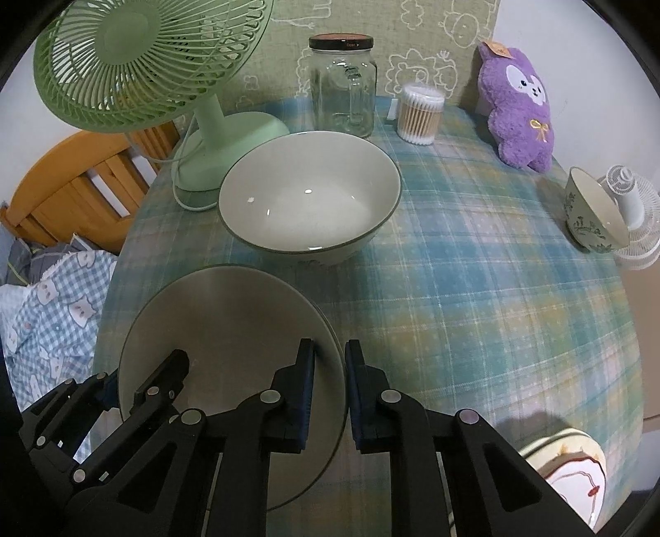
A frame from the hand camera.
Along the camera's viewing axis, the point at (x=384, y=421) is 7.0 cm out.
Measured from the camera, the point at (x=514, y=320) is 18.0 cm away.
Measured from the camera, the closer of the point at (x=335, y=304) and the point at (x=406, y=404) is the point at (x=406, y=404).
